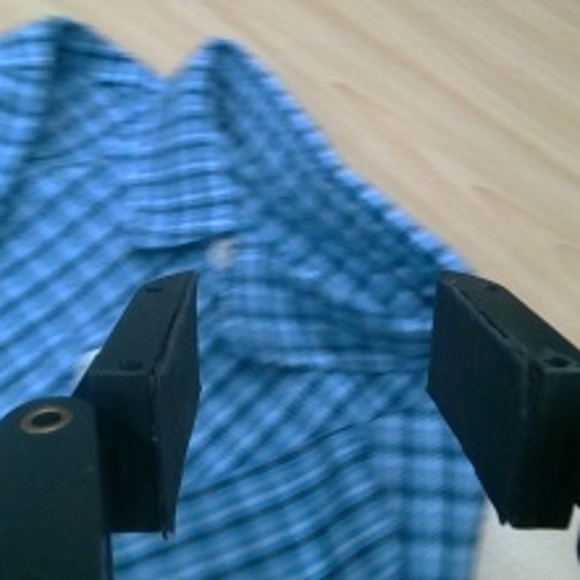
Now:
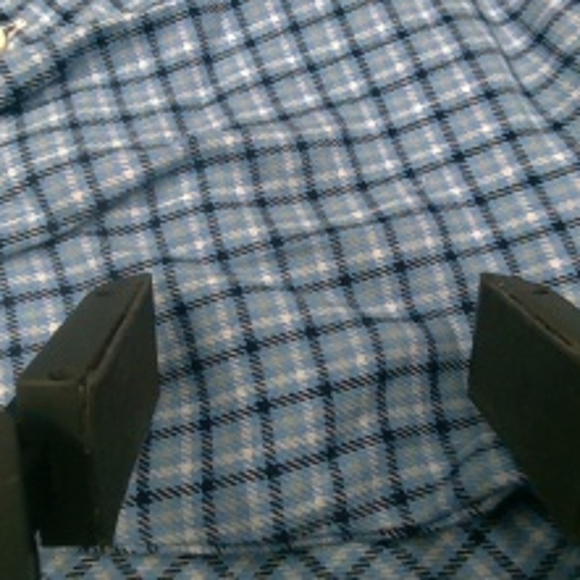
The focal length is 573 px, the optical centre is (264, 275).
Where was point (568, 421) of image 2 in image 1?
on the gripper
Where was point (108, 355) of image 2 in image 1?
on the gripper
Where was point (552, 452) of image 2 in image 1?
on the gripper
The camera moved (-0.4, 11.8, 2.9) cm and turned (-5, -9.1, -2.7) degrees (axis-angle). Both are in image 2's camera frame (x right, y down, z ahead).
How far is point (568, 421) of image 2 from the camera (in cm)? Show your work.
Match in image 1: it moves with the camera, so can't triangulate
Estimated depth ~ 7.5 cm
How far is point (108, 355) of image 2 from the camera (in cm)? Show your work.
Match in image 1: it moves with the camera, so can't triangulate
Estimated depth ~ 7.6 cm
